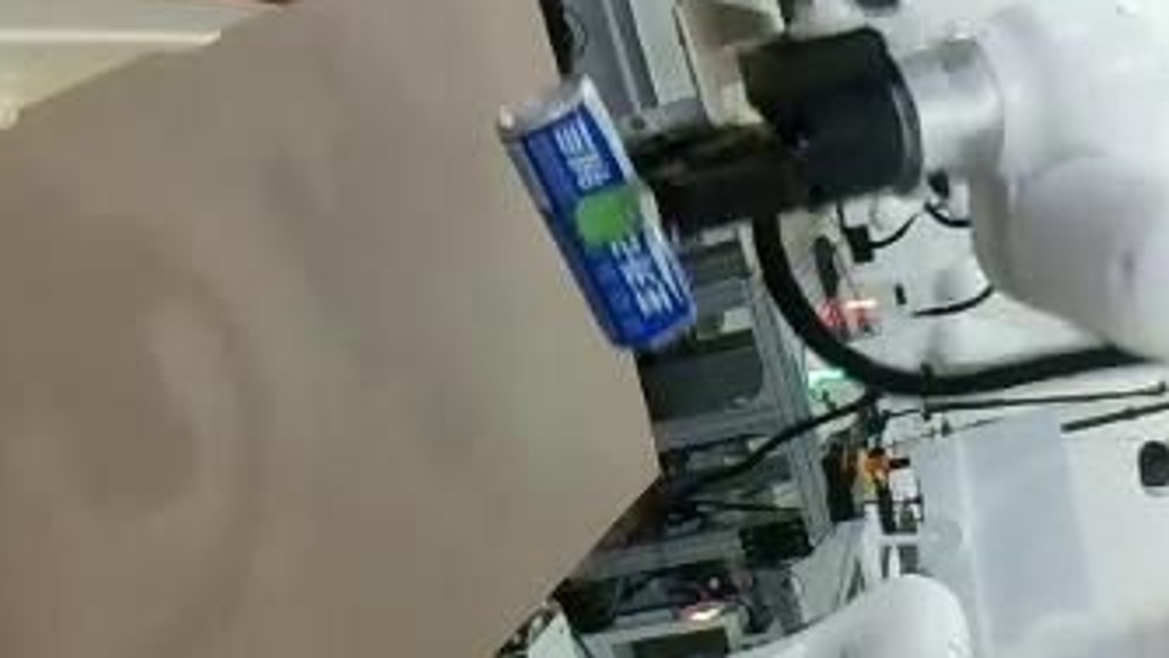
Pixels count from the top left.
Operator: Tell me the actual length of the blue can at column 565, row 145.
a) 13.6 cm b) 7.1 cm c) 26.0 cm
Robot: a)
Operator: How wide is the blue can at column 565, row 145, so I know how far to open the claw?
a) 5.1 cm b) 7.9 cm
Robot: a)
